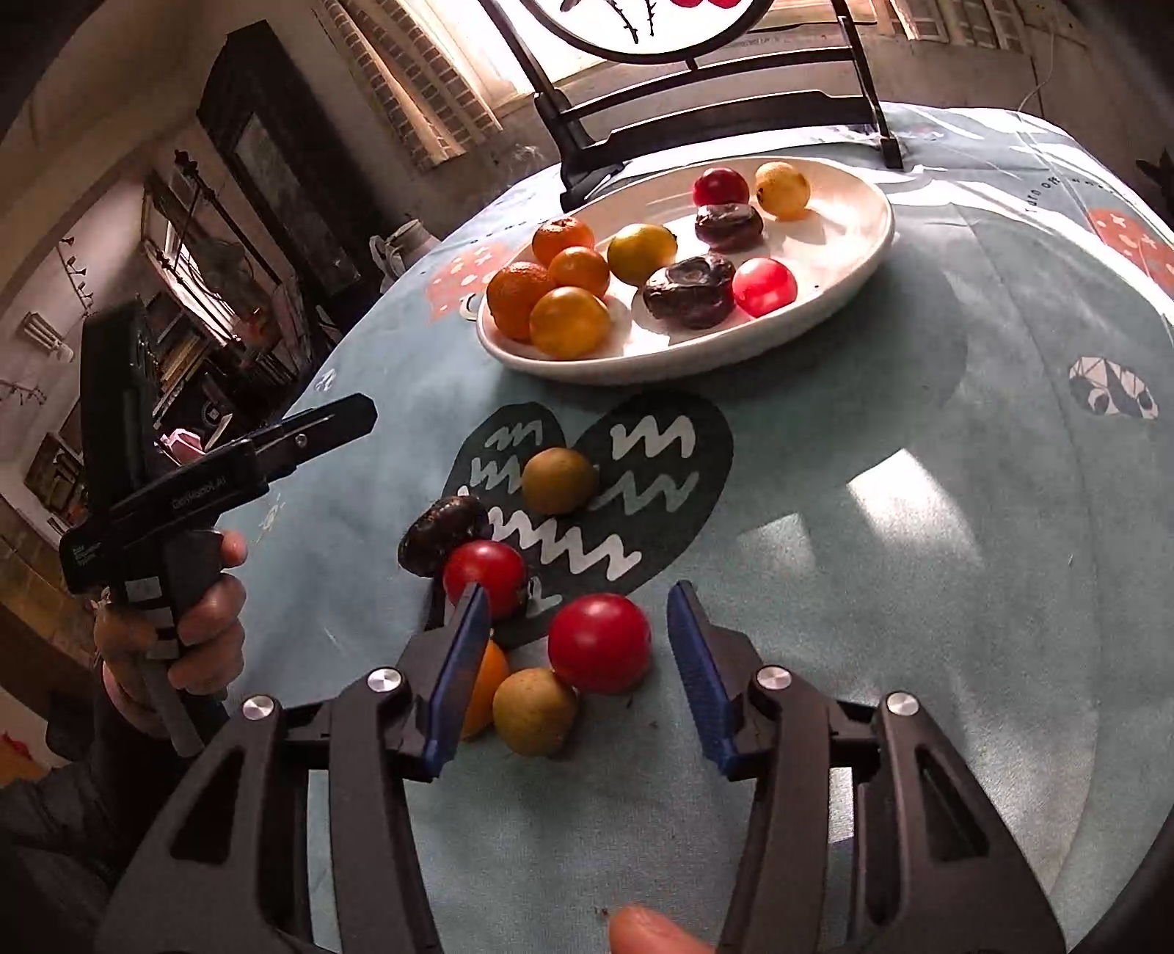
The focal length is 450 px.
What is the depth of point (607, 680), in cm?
11.4
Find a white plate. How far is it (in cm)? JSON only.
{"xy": [837, 243], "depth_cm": 19.6}
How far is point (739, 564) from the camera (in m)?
0.135
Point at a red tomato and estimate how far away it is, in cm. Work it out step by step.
Pixel: (601, 637)
Edges: (548, 643), (650, 643)
Apparent size = 650 − 548 = 102 px
Actual size ≈ 2.9 cm
Depth = focal length × actual size ÷ apparent size = 450 × 2.9 ÷ 102 = 12.8 cm
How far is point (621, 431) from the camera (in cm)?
19.3
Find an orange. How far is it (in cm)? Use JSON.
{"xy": [515, 289], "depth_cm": 22.9}
